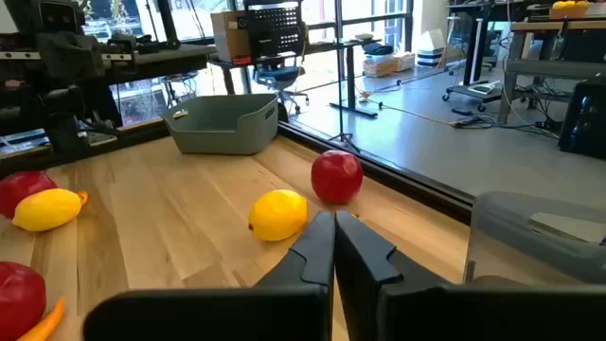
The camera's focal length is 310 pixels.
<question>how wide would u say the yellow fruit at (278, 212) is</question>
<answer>0.061 meters</answer>
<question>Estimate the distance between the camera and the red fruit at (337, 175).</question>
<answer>0.368 meters</answer>
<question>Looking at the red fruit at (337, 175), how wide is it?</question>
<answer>0.062 meters</answer>
